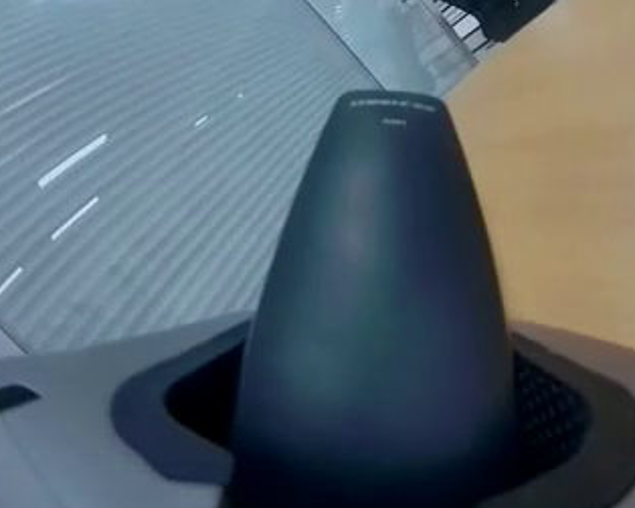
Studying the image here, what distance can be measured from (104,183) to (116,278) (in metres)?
0.130

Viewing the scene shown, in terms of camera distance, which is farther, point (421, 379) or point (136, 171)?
point (136, 171)

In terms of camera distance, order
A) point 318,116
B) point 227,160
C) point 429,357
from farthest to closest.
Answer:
point 318,116
point 227,160
point 429,357

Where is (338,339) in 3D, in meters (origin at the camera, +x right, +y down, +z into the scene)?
(0.005, 0.021, 0.077)

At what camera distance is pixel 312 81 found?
0.699 metres

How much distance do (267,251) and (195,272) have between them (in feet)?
0.408

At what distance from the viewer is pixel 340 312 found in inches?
3.04

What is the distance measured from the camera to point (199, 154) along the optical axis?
48.8cm

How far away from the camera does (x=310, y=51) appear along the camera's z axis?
0.722 m

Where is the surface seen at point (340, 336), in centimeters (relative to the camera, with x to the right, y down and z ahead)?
(0.5, 2.0, 7.6)

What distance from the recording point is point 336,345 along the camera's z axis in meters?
0.077

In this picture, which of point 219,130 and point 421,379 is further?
point 219,130

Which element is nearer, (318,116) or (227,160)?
(227,160)

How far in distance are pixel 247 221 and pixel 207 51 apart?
0.363 m

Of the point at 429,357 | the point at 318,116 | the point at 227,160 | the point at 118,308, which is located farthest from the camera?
the point at 318,116

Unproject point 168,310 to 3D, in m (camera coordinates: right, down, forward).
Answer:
(-0.201, 0.082, 0.422)

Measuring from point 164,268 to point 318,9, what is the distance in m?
0.920

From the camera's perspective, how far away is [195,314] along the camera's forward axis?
1.448ft

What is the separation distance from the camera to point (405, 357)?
7.3 cm

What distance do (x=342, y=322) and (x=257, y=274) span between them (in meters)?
0.445

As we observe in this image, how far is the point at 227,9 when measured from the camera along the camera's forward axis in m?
0.573

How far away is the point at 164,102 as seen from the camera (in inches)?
18.25
